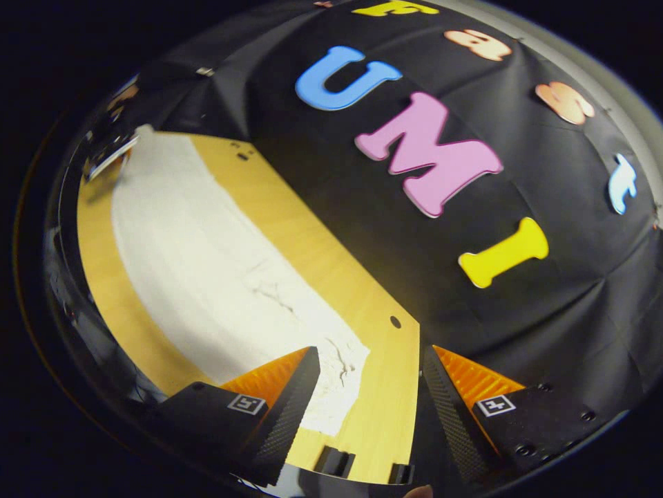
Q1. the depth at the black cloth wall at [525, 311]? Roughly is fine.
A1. 24 inches

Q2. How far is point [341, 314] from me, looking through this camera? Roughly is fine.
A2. 23 inches

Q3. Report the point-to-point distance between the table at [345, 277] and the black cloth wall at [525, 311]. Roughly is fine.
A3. 29 inches

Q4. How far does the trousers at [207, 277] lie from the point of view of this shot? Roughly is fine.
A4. 15 inches

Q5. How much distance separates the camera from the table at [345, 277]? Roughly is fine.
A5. 29 inches

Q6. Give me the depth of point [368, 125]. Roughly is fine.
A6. 23 inches

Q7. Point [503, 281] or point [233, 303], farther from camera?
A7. Point [503, 281]

